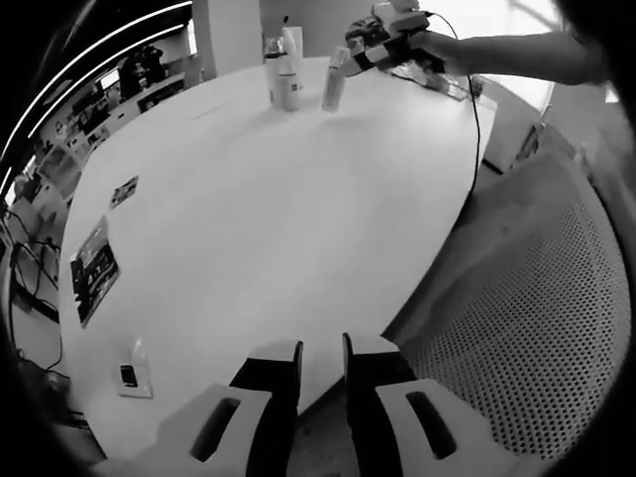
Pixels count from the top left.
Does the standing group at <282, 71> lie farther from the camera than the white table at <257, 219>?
yes
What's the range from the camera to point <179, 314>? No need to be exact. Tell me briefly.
It's roughly 145 mm from the lens.
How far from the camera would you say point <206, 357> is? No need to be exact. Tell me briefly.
It's roughly 127 mm from the lens.
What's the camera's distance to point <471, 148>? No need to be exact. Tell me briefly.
Estimated at 327 mm.
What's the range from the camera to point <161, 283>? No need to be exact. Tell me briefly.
159 mm, roughly.
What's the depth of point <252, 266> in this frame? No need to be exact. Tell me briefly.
About 175 mm.
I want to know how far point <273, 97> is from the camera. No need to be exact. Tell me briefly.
Point <273, 97> sits about 351 mm away.
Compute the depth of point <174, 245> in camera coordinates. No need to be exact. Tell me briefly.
Its depth is about 184 mm.
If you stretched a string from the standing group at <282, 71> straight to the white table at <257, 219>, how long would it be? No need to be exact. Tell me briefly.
Approximately 303 mm.
